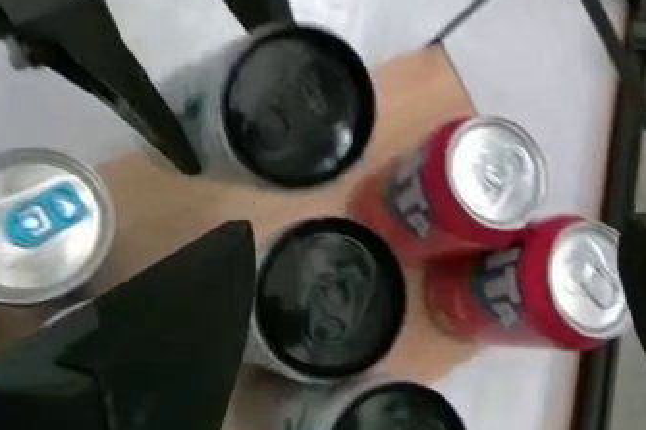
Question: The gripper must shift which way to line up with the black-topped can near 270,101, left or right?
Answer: left

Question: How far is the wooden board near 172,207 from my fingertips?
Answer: 27.0 cm

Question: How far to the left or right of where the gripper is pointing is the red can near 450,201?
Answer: right: 2.3 cm

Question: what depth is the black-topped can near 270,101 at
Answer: 19.9 cm

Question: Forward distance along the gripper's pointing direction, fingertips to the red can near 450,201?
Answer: 16.1 cm

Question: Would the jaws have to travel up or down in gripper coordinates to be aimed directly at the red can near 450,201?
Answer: down

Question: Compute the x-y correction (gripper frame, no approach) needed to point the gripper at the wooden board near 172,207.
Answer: left: 12.4 cm, down: 9.6 cm

